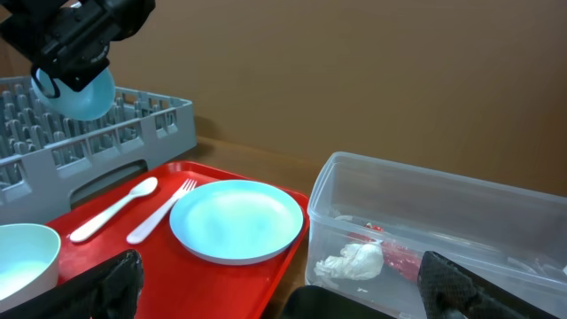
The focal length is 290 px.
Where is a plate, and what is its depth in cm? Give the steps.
Pixel: (236, 217)
Edges: (170, 222), (302, 222)
Span in pixels = 302 - 170 = 132 px
Physical span ≈ 17.8 cm
Depth = focal length * physical span / span in pixels = 290 * 17.8 / 132 = 39.1 cm
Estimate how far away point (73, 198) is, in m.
0.410
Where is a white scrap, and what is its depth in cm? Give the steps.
Pixel: (357, 266)
Edges: (325, 260), (383, 262)
Span in pixels = sqrt((383 - 325)^2 + (262 - 260)^2) = 58 px
Physical span ≈ 5.6 cm
Depth = focal length * physical span / span in pixels = 290 * 5.6 / 58 = 28.0 cm
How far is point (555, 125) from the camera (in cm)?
46.5
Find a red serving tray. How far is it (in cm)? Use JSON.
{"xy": [196, 288], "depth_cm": 30.8}
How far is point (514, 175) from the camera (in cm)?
51.3
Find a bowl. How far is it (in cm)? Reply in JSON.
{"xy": [30, 242], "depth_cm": 30.3}
